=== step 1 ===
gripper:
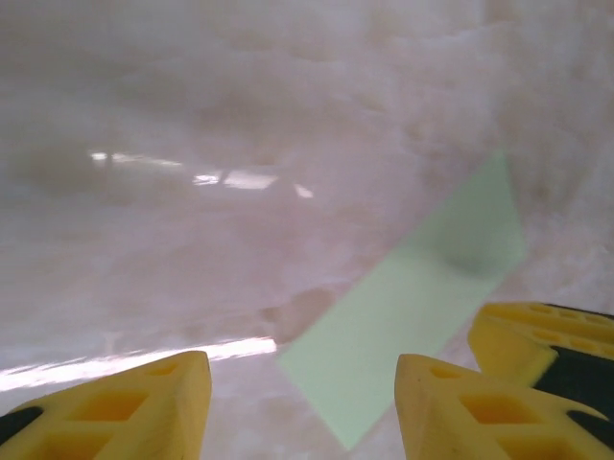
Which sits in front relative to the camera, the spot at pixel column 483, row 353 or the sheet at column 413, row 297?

spot at pixel column 483, row 353

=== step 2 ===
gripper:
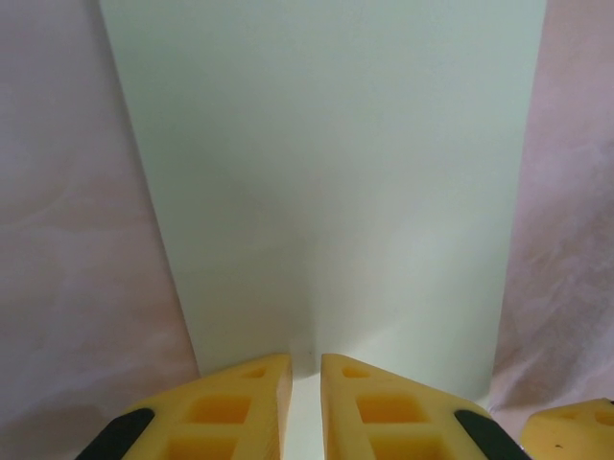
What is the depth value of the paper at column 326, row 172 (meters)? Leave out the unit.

0.078

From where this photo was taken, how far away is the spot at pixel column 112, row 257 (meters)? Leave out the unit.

0.065

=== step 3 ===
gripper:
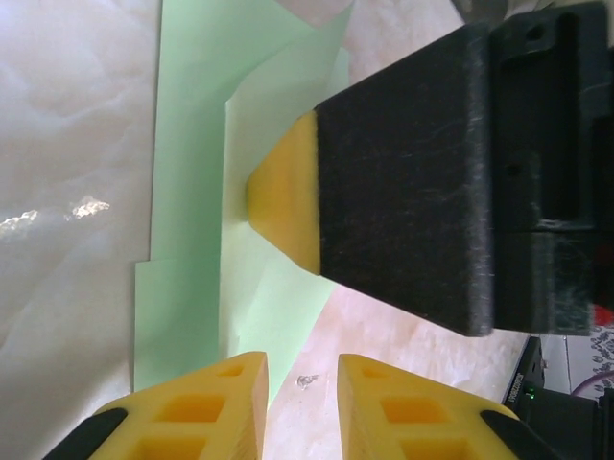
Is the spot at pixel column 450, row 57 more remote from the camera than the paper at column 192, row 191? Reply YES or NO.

NO

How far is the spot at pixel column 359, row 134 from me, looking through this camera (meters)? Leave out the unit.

0.069

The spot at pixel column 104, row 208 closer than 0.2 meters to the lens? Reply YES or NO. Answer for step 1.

YES

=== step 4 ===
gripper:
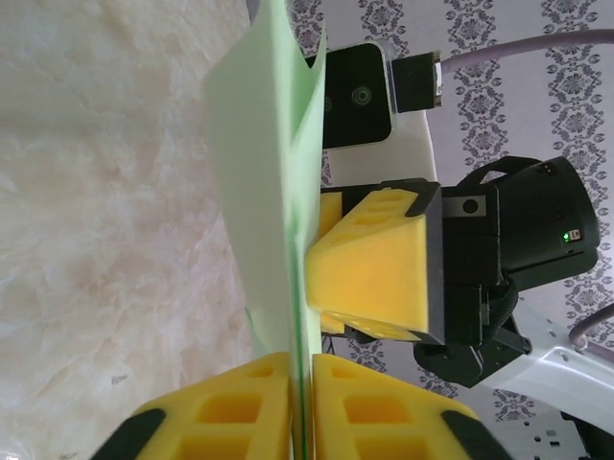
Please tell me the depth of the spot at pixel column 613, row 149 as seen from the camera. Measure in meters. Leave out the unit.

0.566

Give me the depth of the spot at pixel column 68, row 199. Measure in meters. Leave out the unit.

0.247

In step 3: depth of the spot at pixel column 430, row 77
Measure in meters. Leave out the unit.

0.062

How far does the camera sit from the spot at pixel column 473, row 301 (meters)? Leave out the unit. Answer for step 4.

0.140

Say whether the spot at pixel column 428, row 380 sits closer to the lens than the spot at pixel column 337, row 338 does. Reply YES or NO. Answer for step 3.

YES

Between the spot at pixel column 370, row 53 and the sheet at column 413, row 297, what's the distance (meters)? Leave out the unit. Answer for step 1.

0.137

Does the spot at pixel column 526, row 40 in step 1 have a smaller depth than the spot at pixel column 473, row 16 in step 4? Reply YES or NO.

YES

